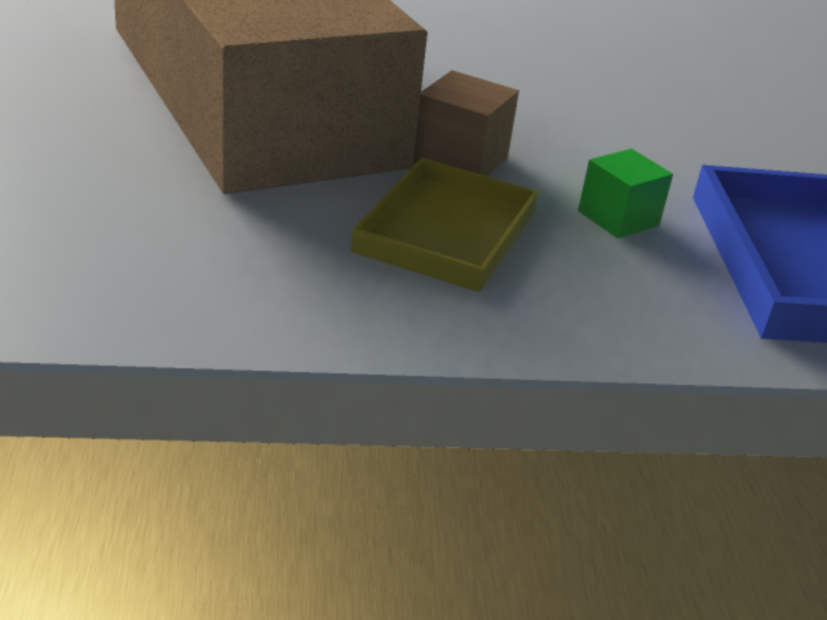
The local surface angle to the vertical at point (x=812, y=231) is 90 deg.
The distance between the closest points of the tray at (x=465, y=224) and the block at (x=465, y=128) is 8 millimeters.
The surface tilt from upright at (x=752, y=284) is 0 deg.
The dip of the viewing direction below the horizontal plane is 35 deg.
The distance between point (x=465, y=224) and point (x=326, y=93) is 73 millimeters.
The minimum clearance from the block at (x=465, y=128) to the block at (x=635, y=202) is 42 millimeters.
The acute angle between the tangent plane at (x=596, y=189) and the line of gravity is 0 deg.
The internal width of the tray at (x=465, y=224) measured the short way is 47 millimeters.
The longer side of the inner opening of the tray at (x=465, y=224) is 62 millimeters.
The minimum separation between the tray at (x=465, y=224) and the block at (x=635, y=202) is 18 millimeters.
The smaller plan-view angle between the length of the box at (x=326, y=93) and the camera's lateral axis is 64 deg.
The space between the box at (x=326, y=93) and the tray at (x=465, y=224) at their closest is 8 millimeters.
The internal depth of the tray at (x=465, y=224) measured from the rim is 8 millimeters.
